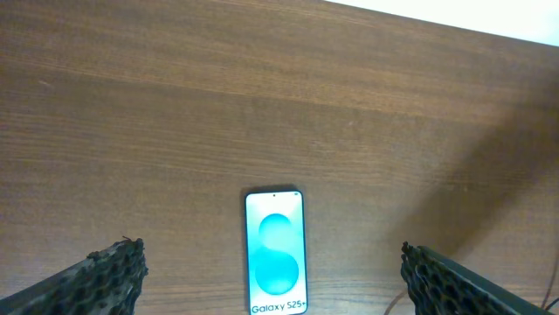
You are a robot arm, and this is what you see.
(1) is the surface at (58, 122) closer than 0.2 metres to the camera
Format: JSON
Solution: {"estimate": false}
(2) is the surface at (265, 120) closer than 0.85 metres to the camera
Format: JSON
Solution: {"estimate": true}
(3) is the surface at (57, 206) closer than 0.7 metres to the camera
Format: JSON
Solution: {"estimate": true}
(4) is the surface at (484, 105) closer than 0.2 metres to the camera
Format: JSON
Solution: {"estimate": false}
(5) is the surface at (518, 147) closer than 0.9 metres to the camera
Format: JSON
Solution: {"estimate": true}
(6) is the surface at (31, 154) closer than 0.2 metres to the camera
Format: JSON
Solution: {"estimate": false}
